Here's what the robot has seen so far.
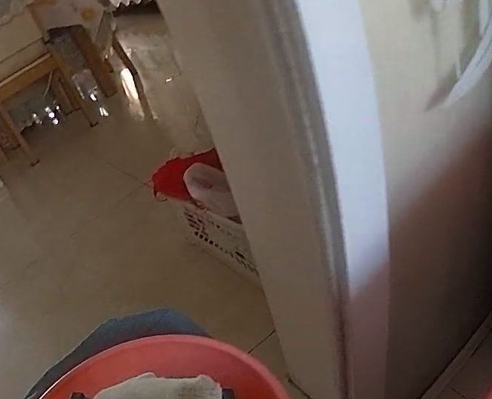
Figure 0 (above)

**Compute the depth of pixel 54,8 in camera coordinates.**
200.3 cm

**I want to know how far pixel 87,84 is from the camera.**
236.4 cm

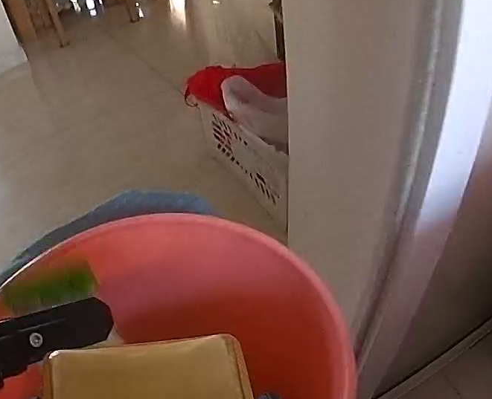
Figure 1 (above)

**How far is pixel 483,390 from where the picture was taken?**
65.2 cm

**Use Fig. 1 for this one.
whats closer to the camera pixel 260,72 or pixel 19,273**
Pixel 19,273

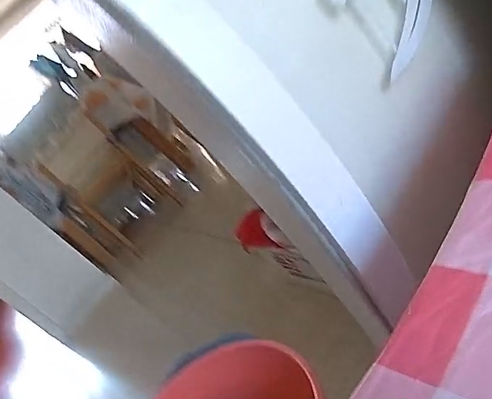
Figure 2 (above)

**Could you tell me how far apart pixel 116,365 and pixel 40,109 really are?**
119.9 cm

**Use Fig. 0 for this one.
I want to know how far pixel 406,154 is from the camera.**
38.9 cm

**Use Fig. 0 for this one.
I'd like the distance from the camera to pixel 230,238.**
101.6 cm

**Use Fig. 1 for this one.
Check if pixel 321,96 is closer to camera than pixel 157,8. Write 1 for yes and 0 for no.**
1

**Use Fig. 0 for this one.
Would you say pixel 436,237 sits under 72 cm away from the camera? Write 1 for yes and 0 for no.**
1

